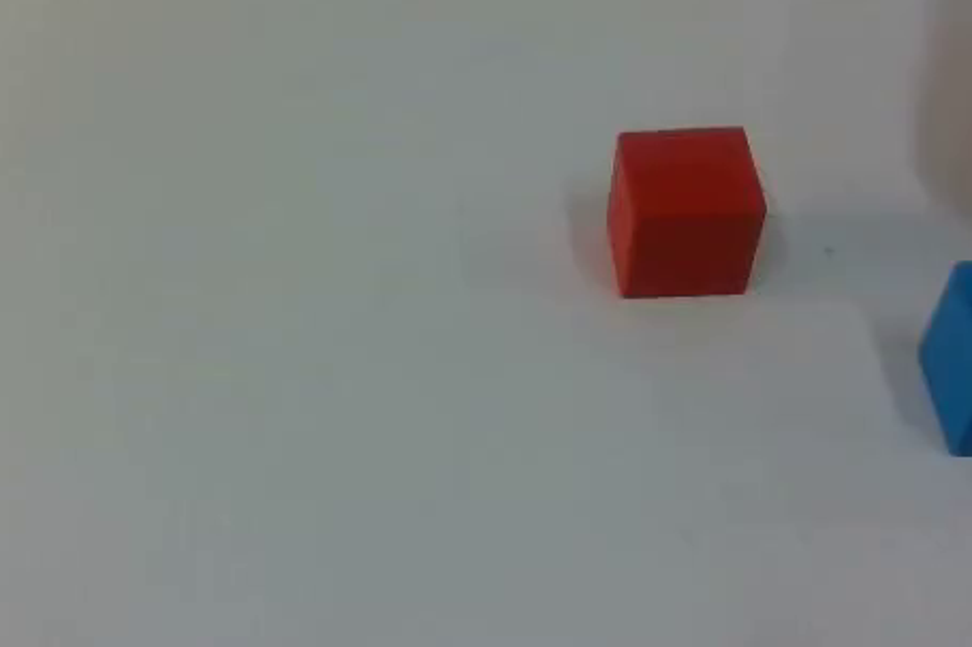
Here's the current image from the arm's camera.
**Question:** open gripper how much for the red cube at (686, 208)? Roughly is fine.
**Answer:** 61mm

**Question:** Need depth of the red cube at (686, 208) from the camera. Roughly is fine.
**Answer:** 500mm

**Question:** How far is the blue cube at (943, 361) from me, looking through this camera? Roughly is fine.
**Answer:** 482mm

